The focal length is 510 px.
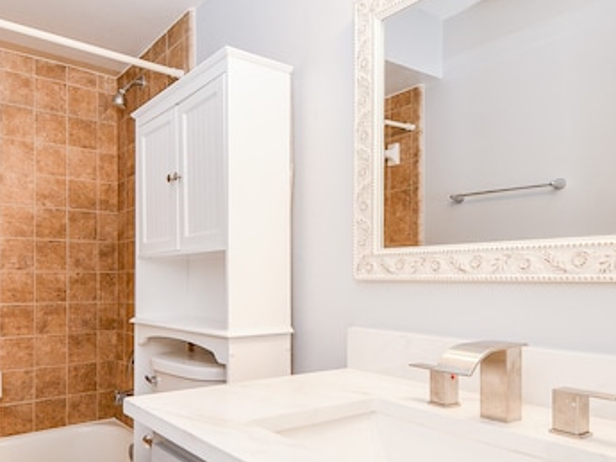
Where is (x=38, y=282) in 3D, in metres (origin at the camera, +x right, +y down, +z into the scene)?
(-1.33, 0.25, 2.31)

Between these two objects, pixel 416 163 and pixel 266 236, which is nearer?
pixel 416 163

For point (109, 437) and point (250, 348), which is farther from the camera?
point (109, 437)

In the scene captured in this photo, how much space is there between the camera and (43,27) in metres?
2.21

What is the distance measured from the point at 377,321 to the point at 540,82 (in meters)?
0.61

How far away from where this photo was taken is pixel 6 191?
2.24 m

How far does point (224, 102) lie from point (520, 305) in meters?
0.91

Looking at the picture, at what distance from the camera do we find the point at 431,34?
1.28m

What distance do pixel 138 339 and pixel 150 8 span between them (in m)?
1.36

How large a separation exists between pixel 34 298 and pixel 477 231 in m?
2.07

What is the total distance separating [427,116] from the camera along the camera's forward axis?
1.26 m

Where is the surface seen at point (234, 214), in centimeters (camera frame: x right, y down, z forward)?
(-21, -4, 144)

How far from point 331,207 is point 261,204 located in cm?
20

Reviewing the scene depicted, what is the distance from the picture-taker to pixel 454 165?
1207 mm

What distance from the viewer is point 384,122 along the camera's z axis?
52.6 inches

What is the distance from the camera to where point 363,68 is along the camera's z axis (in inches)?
54.7

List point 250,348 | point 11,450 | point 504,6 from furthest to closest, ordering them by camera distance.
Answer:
point 11,450
point 250,348
point 504,6

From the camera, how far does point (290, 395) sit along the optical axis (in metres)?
0.98

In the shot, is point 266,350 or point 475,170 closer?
point 475,170

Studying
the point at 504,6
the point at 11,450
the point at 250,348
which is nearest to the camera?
the point at 504,6

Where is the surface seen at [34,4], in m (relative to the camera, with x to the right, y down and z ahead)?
(-1.13, -0.93, 2.02)

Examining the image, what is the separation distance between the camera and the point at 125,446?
231 centimetres

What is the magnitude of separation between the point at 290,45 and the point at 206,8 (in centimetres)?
63
